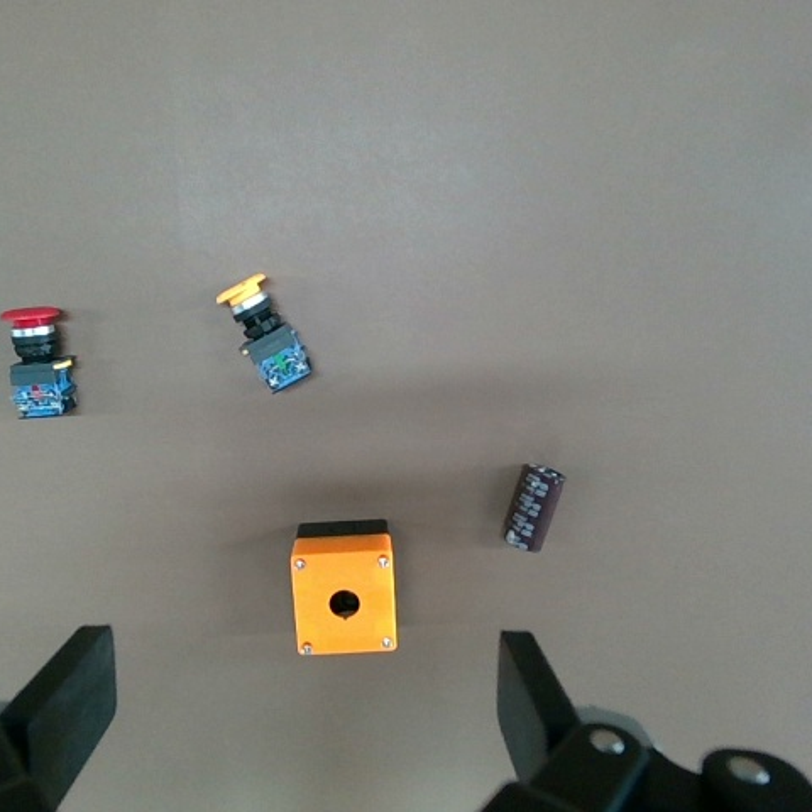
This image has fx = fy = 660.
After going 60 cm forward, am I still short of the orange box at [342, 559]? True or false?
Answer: false
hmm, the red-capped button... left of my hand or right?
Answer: left
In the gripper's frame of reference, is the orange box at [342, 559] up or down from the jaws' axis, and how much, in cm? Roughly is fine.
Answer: 8 cm down
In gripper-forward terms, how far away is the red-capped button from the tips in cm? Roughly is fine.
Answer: around 31 cm
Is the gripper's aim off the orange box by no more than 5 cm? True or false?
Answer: false
